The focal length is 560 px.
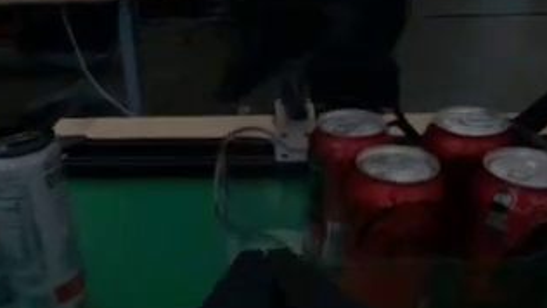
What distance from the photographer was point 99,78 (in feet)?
9.28

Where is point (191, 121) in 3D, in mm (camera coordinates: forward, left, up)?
(765, 115, 44)

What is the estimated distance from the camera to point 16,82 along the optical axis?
3157 mm

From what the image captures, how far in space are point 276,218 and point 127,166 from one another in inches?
7.82

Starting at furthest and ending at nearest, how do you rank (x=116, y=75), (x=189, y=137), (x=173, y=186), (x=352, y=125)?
(x=116, y=75) → (x=189, y=137) → (x=173, y=186) → (x=352, y=125)

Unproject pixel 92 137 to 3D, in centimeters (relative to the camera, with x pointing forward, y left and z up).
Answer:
(70.6, 23.5, 2.1)

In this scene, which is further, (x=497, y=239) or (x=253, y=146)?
(x=253, y=146)

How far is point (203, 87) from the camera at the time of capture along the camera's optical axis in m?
3.02

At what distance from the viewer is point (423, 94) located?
3.04 meters

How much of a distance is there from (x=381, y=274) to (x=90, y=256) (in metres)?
0.27

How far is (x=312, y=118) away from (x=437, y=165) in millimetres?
302

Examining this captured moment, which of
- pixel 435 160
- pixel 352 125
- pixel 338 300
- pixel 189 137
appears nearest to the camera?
pixel 338 300

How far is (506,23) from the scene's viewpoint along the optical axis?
4.23 m

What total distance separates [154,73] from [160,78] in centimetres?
8.8

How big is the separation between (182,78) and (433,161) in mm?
2865

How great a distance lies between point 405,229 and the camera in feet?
1.25

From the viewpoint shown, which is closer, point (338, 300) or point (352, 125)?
point (338, 300)

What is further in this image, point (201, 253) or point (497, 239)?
point (201, 253)

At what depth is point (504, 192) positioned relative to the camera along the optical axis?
0.37m

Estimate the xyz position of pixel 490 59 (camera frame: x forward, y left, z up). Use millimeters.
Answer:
(3500, -1265, 552)

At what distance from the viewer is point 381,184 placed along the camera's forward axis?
1.257 feet

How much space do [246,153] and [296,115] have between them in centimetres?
8.6

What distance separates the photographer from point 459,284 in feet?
1.25
